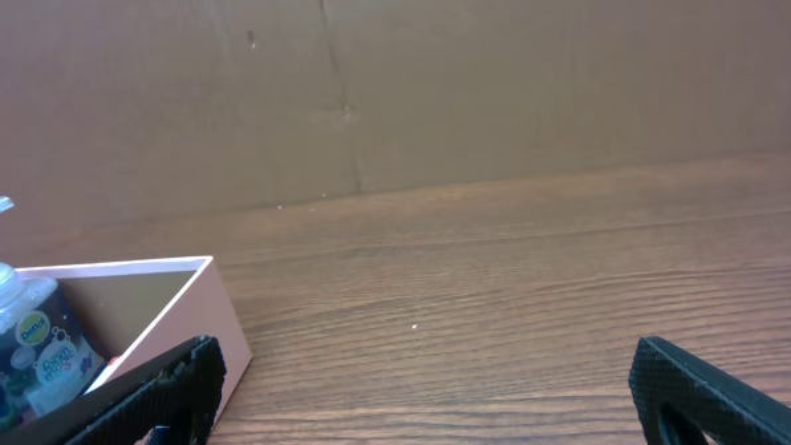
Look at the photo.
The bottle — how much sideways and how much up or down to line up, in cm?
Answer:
27.0cm left, then 16.4cm down
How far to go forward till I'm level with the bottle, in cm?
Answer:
roughly 16.0cm
